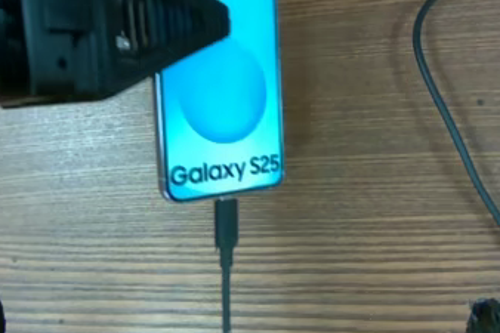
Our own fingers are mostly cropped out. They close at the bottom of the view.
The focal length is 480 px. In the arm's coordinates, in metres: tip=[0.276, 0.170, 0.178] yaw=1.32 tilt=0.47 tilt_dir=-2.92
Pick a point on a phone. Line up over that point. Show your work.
Phone: pixel (218, 91)
Where the gripper would land: (310, 202)
Gap right in the image ~ -0.040 m
Gap up in the image ~ 0.059 m
Image right, in the arm's axes = (cos(yaw), sin(yaw)) = (cos(1.32), sin(1.32)) = (0.248, 0.969)
Image up, in the arm's axes = (-sin(yaw), cos(yaw)) = (-0.969, 0.248)
Move = gap right * image right + gap up * image up = -0.040 * (0.248, 0.969) + 0.059 * (-0.969, 0.248) = (-0.067, -0.024) m
New position = tip + move = (0.276, 0.170) + (-0.067, -0.024) = (0.209, 0.146) m
Distance to move = sqrt((-0.067)**2 + (-0.024)**2) = 0.071 m
Lined up to begin with (within 0.02 m)? 0.071 >= 0.02, so no
